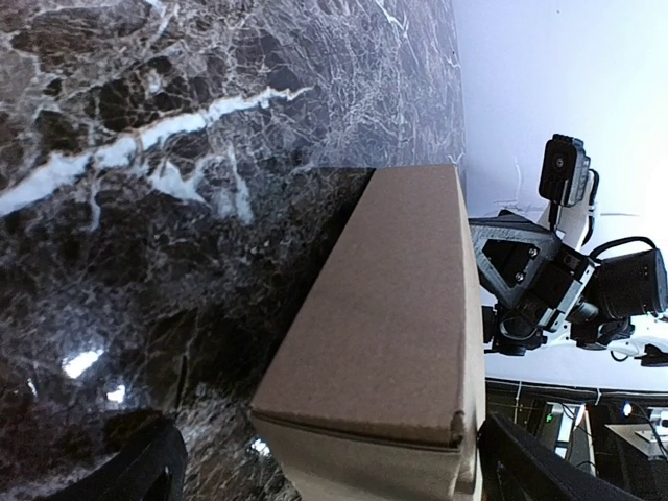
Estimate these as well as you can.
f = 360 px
pixel [333, 402] vs pixel [214, 385], which is further away
Answer: pixel [214, 385]
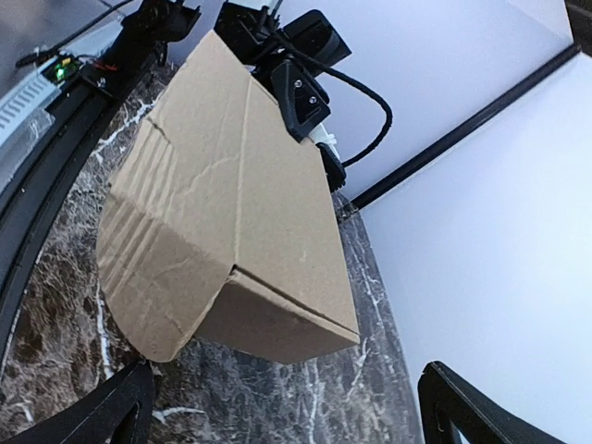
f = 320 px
pixel [463, 388] vs pixel [217, 38], which is further away
Answer: pixel [217, 38]
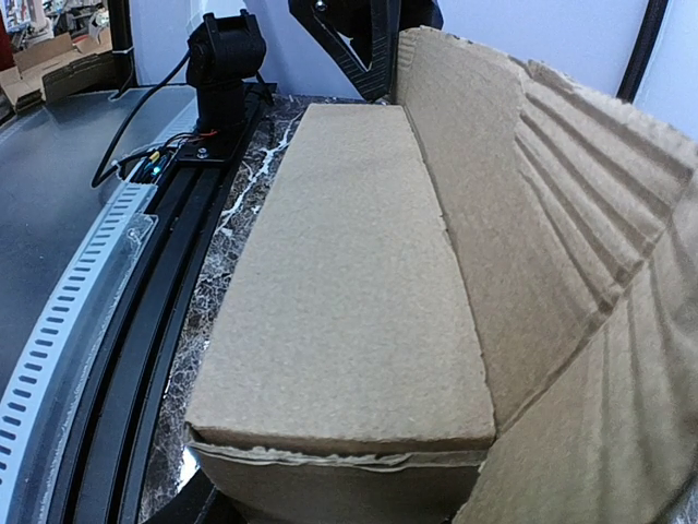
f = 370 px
pixel [129, 175] vs pixel [194, 237], which is further away
Answer: pixel [129, 175]
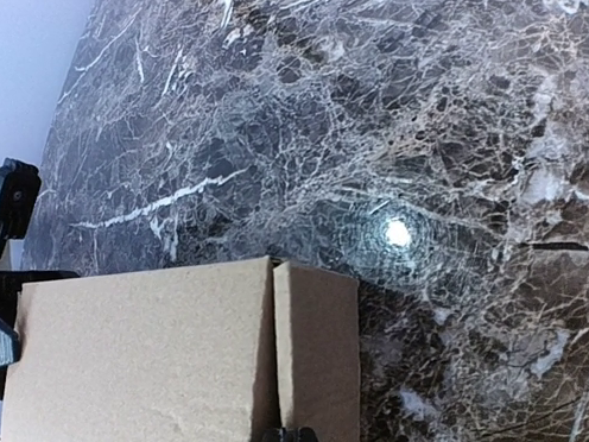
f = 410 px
pixel [21, 411] vs pixel [457, 379], which is further away
Answer: pixel [21, 411]
